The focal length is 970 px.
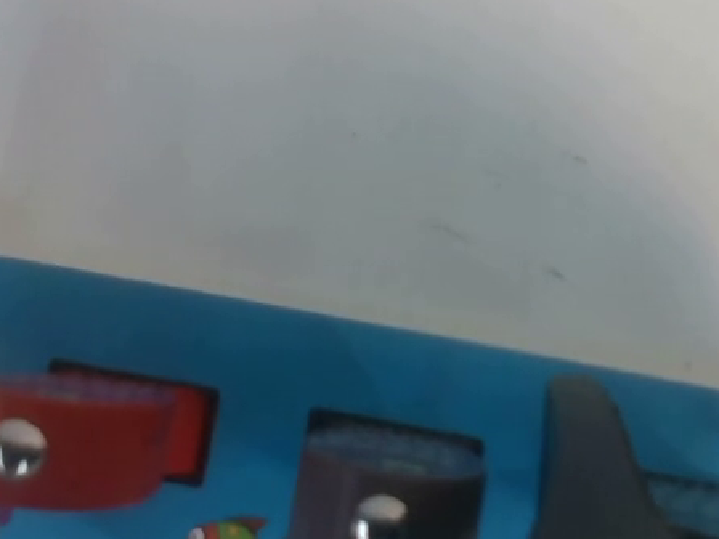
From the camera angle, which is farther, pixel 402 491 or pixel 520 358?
pixel 520 358

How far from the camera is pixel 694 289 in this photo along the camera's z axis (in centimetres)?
15.3

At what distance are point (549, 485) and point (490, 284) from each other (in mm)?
69

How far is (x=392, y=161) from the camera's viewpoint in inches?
6.09

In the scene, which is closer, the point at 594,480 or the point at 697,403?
the point at 594,480

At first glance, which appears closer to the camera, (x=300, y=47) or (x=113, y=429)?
(x=113, y=429)

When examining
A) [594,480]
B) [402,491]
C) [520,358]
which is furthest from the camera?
[520,358]

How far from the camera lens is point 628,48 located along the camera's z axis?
0.154 m

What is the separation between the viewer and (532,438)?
0.469 feet

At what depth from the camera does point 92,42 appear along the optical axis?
15.7 centimetres

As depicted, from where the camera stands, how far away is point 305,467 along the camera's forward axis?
115mm

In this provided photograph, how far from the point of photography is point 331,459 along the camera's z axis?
0.364 ft

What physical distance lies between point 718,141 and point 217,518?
0.321 ft

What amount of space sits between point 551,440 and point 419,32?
0.083 m

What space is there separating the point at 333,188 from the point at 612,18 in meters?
0.052

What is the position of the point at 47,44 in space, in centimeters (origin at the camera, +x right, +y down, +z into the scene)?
(-5.0, -3.6, 15.8)

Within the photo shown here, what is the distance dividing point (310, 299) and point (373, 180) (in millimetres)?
21

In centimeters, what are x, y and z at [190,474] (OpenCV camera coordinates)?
(-2.5, 3.0, 14.5)

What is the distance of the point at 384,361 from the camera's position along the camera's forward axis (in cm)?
14.3

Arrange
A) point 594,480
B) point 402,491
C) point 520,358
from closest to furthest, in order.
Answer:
point 594,480
point 402,491
point 520,358

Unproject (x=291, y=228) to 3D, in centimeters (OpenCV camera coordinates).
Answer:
(-1.1, -0.7, 15.5)

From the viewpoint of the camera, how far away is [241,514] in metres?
0.145

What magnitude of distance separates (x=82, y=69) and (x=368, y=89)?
46 millimetres
